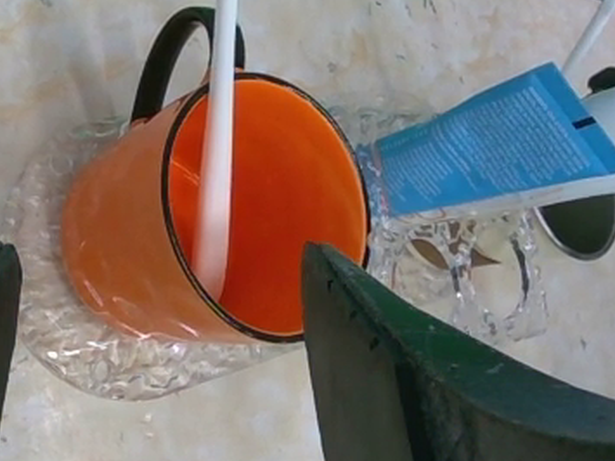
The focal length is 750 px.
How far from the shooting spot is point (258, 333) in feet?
0.770

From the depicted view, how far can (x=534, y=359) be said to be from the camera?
0.482 m

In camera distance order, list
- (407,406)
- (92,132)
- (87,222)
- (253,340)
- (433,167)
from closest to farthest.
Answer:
(407,406) < (253,340) < (87,222) < (433,167) < (92,132)

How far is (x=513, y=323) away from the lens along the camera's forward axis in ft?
1.550

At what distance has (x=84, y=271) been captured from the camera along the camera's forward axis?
0.873ft

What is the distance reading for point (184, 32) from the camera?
0.904 ft

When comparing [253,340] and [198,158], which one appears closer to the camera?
[253,340]

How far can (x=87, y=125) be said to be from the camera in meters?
0.303

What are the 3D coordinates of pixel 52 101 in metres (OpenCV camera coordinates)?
(-0.105, -0.053, 0.295)

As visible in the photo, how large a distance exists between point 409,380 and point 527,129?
0.182 metres

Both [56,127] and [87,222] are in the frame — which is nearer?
[87,222]

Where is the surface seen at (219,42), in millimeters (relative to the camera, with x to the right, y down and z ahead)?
(-27, -57, 222)

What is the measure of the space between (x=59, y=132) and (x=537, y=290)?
316 mm

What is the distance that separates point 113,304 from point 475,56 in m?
0.326

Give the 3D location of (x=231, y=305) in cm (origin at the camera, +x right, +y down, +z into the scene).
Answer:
(-3.0, 2.9, 29.3)

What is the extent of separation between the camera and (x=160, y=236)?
221mm

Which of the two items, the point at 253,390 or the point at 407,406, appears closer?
the point at 407,406

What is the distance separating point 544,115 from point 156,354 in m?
0.171

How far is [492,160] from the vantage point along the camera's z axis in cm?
27.0

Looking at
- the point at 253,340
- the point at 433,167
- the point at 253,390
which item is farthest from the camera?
the point at 253,390

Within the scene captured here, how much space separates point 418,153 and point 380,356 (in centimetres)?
18.6

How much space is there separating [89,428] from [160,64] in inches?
5.65

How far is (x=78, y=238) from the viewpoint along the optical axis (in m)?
0.264
